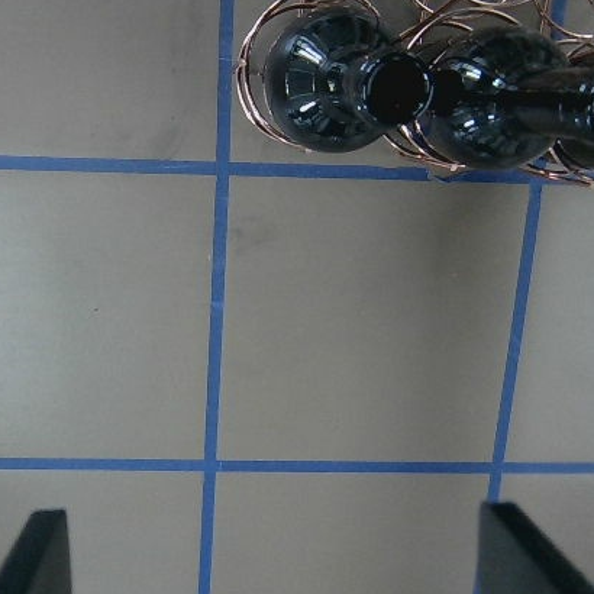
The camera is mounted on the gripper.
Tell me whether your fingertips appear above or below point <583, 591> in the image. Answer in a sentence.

In the image, the fingertips are above point <583, 591>.

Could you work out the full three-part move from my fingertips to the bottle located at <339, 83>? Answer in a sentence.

The bottle located at <339, 83> is 0.040 m right, 0.128 m up and 0.153 m forward.

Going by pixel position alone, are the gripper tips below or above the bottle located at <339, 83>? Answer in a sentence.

In the picture, the gripper tips are below the bottle located at <339, 83>.

